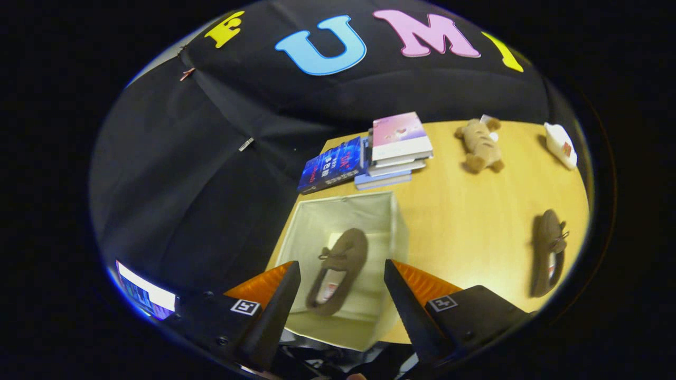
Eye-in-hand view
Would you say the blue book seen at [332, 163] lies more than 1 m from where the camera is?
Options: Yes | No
No
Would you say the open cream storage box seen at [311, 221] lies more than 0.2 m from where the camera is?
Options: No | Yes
Yes
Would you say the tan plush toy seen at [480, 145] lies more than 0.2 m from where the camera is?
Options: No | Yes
Yes
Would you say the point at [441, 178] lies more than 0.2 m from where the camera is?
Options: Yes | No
Yes
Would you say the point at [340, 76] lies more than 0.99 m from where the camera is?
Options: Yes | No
No
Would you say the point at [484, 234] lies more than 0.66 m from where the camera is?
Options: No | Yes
No
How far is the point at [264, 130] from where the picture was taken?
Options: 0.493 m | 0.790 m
0.790 m
